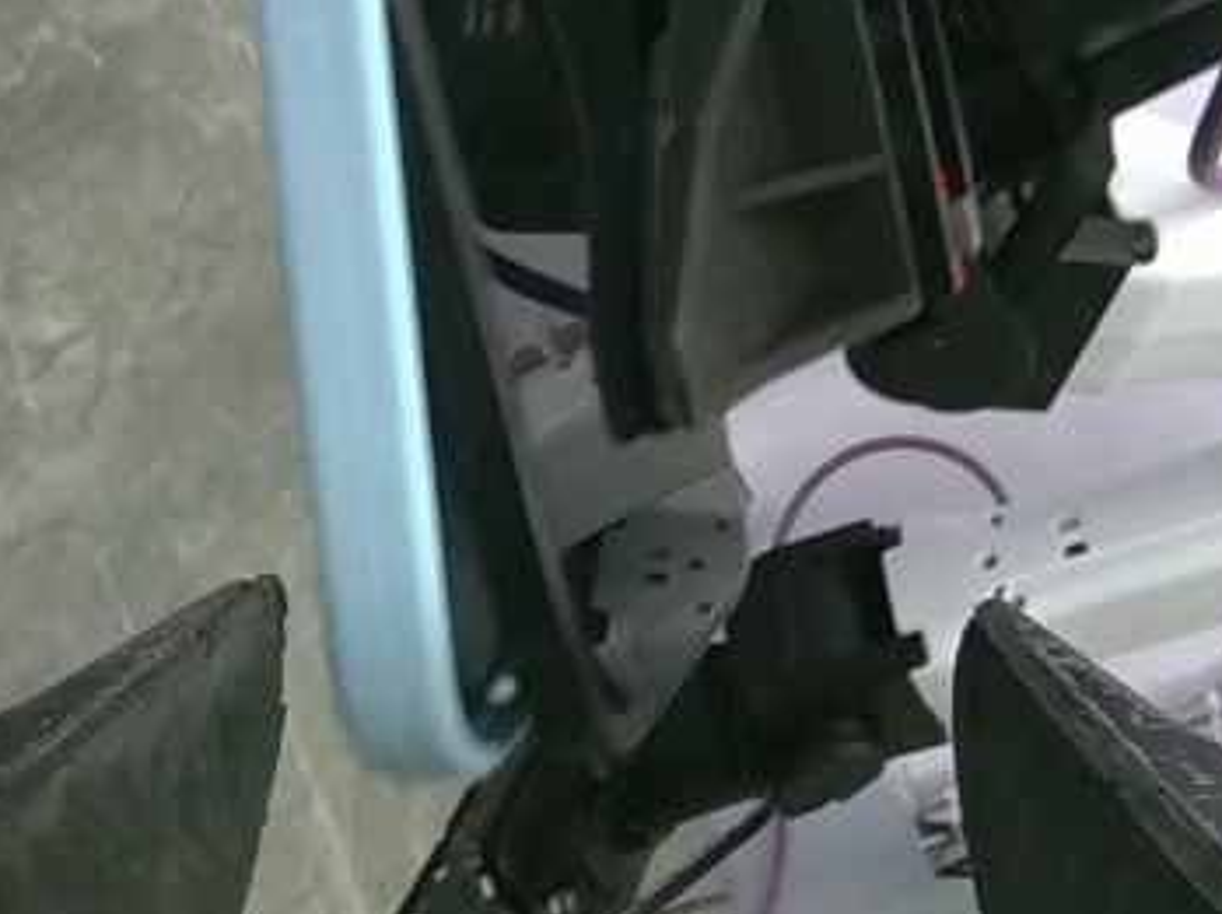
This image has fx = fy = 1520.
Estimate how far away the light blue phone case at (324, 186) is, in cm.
14.1
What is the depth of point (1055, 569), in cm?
51.5
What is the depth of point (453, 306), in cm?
14.1
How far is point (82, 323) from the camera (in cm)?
46.3
